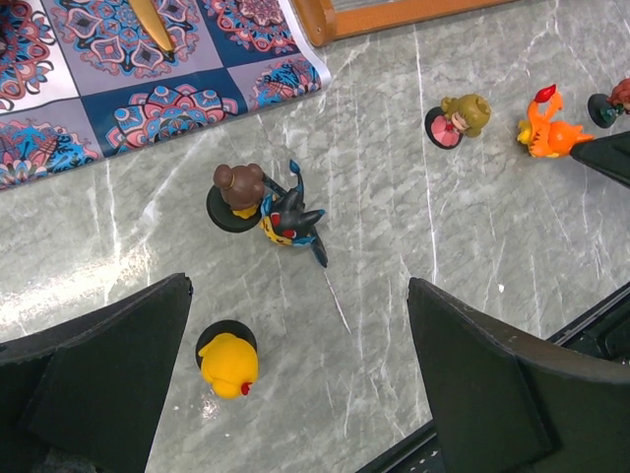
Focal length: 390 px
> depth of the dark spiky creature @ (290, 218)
Maybe 27.4 centimetres.
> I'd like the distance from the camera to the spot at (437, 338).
Roughly 11.2 centimetres from the viewpoint.
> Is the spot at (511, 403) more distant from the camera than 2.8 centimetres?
Yes.
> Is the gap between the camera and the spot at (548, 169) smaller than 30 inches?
Yes.
